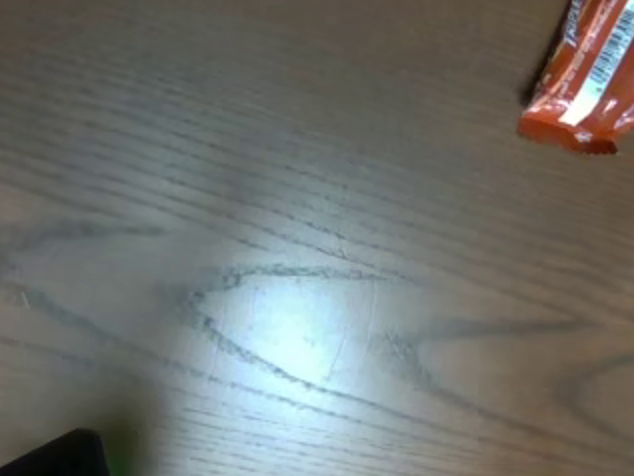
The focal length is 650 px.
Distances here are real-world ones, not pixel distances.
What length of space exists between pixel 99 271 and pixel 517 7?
0.739 ft

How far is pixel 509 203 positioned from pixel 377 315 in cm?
8.7

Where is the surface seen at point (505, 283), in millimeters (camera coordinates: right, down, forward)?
(96, 23, 320)

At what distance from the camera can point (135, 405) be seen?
0.353 m

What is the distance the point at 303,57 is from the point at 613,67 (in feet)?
0.428

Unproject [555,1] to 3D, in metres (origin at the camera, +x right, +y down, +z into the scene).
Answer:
(0.102, -0.102, 0.266)

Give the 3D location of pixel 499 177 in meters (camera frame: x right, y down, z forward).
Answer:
(0.086, -0.029, 0.298)

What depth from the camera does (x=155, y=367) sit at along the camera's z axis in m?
0.343

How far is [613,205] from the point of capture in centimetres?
30.1

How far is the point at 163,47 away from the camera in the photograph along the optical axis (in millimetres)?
282

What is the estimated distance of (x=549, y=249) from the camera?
1.023 ft

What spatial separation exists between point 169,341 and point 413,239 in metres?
0.132

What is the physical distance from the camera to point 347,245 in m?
0.315

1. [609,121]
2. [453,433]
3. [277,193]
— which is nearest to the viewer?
[609,121]

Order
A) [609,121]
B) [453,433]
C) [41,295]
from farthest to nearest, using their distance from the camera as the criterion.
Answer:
1. [453,433]
2. [41,295]
3. [609,121]

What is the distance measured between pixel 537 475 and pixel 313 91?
0.257 meters

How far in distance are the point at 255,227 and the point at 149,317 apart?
7.1cm

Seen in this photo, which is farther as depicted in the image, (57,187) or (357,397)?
(357,397)

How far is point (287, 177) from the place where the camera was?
302mm

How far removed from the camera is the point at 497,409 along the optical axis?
35.0 cm

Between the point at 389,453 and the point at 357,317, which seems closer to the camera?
the point at 357,317

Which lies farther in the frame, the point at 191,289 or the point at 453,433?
the point at 453,433

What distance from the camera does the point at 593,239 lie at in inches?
12.16
